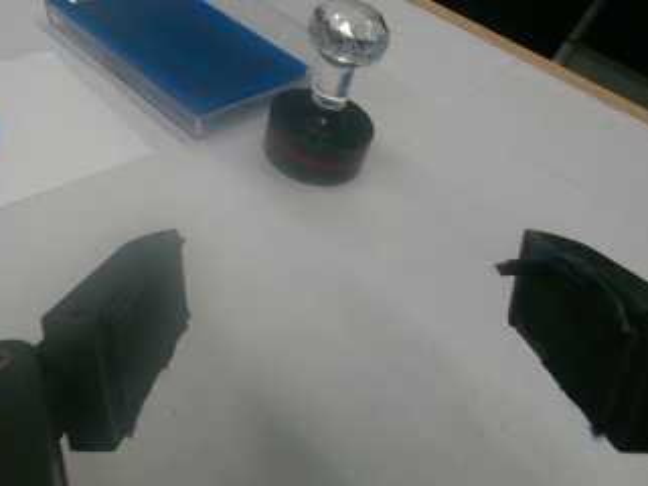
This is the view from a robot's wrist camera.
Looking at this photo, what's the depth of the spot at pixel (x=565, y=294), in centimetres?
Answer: Roughly 8.2 cm.
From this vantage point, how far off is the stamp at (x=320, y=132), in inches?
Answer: I'd estimate 8.0 in.
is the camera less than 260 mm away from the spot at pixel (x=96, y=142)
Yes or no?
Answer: Yes.
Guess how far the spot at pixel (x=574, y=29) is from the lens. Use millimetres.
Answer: Somewhere near 1430 mm.
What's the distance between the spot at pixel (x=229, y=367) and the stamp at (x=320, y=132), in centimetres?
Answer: That's roughly 11.3 cm.
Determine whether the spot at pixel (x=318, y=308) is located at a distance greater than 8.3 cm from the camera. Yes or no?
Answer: Yes.
